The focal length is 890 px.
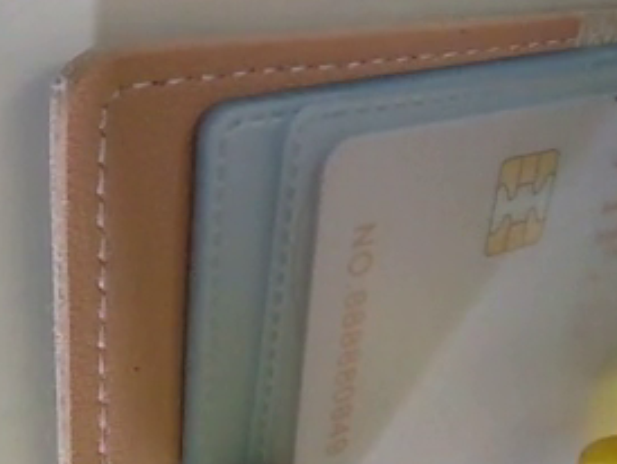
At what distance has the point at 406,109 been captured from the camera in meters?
0.084

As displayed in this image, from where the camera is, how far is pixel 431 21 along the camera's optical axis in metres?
0.090

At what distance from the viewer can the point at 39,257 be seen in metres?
0.077

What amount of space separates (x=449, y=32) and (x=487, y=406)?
0.151ft

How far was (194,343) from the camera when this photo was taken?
8.1cm

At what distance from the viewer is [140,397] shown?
3.23 inches

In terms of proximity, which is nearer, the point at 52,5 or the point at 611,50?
the point at 52,5

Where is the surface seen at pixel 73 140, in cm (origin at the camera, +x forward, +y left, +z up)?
(7.1, 1.9, 0.7)

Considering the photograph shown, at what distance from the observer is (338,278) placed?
0.285 feet

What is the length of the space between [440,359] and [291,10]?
0.043 m

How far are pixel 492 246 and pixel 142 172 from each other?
0.042m

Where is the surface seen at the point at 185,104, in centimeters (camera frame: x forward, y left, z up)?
(7.4, 1.0, 1.1)

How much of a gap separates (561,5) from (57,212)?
0.196 feet

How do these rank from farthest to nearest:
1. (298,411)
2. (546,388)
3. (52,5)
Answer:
(546,388), (298,411), (52,5)

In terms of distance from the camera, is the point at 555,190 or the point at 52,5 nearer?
the point at 52,5

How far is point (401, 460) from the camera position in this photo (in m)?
0.104

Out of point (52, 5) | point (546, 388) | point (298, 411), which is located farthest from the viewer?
point (546, 388)

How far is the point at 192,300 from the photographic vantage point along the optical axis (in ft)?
0.262

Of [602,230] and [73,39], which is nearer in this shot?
[73,39]

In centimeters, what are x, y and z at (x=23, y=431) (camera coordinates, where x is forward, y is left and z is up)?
(8.4, 2.7, -1.9)

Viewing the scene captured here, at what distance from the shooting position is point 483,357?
105 mm

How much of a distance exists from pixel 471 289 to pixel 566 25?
31mm
